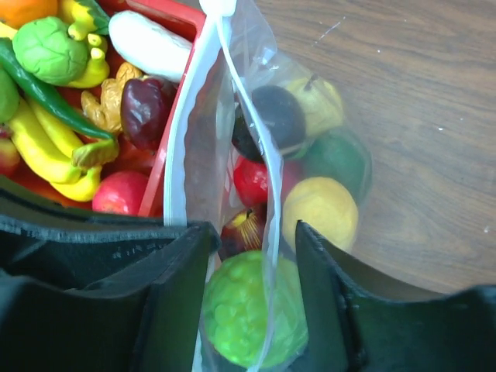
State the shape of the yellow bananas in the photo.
Long and curved

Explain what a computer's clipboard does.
It temporarily holds copied or cut content so that it can be pasted elsewhere.

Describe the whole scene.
A see-through bag with white edging lies on a brown wood-grain surface, with several colourful toy fruits and vegetables inside it. To the left is a container filled with more toy produce. Dark gripper fingers reach in from the bottom of the view.

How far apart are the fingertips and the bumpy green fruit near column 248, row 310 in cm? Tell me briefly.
Straight-line range from the fingertips to the bumpy green fruit near column 248, row 310: 5.6 cm.

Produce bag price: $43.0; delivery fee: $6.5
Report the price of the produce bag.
$43.0

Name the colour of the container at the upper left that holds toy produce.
Red

